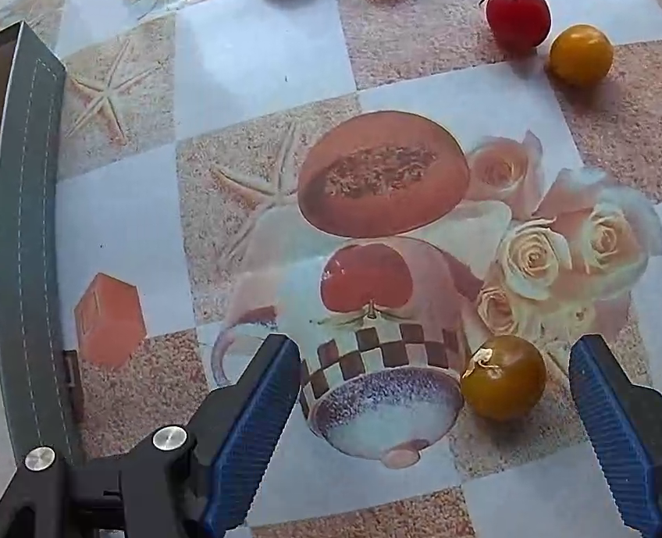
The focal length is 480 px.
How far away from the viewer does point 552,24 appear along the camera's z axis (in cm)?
14.7

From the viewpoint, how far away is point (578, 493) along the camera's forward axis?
0.389 ft

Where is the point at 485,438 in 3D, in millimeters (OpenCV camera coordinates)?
(42, 49, 127)

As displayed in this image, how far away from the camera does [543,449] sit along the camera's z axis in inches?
4.86

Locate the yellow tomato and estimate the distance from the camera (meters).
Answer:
(503, 379), 0.111 meters

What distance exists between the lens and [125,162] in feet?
0.531

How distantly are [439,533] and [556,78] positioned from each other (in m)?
0.153

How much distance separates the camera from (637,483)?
6.3cm

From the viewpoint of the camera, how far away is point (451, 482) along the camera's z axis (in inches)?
4.97

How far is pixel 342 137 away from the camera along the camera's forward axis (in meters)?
0.150

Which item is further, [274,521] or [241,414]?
[274,521]

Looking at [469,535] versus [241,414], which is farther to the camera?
[469,535]

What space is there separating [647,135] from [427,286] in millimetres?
94

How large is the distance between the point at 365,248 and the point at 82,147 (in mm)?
119

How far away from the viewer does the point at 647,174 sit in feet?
0.431

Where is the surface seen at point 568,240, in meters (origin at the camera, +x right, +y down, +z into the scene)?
(0.071, -0.008, 0.133)

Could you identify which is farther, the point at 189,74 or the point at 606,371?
the point at 189,74

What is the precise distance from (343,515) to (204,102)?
5.59 inches
